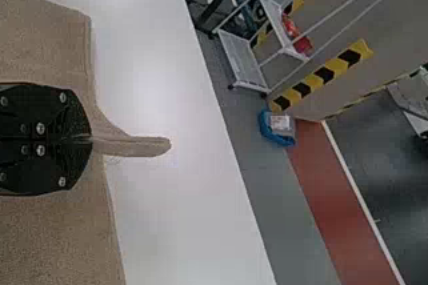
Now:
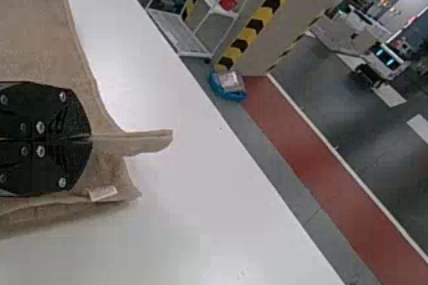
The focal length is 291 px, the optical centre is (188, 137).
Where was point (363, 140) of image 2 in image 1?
[409, 218]
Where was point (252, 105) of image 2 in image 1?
[297, 153]
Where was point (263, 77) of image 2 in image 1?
[317, 124]
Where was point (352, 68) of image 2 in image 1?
[417, 132]
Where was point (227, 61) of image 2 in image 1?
[284, 102]
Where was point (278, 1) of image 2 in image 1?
[357, 57]
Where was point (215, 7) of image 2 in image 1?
[287, 48]
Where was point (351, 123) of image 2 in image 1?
[400, 195]
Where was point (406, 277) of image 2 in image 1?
out of view
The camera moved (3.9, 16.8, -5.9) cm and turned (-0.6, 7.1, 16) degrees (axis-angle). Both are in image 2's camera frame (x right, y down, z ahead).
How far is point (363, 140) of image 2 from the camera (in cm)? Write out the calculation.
Match in image 1: (409, 218)
Lens distortion: small
Without the rotation = (409, 218) rotated by (0.6, -7.1, -16) degrees = (369, 154)
Shift in y = 154 - 140 = 14 px
Pixels from centre = 154 - 137 = 17 px
Depth = (focal length * move down - pixels from centre * move ahead) / shift = (291 * 16.8 - 17 * (-5.9)) / 14 = (4888.8 - (-100.3)) / 14 = 4989.1 / 14 = 356.4 cm
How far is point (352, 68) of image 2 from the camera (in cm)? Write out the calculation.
Match in image 1: (417, 132)
Lens distortion: small
Without the rotation = (417, 132) rotated by (0.6, -7.1, -16) degrees = (355, 76)
Shift in y = 76 - 68 = 8 px, too small to triangulate
Estimated depth: about 606.4 cm
